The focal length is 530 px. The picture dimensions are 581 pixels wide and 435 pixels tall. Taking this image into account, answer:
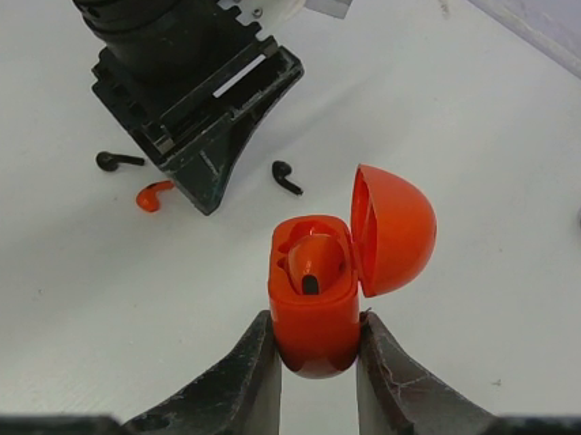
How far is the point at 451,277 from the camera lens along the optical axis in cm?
37.8

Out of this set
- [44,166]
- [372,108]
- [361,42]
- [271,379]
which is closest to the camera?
[271,379]

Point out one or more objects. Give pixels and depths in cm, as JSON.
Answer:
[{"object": "red charging case", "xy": [317, 292], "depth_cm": 11.3}]

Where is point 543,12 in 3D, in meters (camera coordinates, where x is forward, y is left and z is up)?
(0.532, -0.255, 0.206)

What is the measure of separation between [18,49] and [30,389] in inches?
11.01

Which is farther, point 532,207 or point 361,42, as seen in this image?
point 361,42

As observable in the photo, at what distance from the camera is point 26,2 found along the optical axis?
47.8 centimetres

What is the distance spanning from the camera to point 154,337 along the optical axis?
328 millimetres

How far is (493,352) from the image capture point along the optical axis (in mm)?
349

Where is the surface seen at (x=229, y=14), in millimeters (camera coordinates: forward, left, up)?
(297, 32, 108)

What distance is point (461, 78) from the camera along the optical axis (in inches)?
19.79

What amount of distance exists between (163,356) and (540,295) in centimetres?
27.1

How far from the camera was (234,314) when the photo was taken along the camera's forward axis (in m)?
0.343

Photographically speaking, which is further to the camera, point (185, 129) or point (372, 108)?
point (372, 108)

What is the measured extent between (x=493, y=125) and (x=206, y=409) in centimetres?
45.1

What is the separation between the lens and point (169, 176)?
315 millimetres

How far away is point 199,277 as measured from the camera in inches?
13.96

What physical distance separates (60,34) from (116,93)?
19.7 centimetres
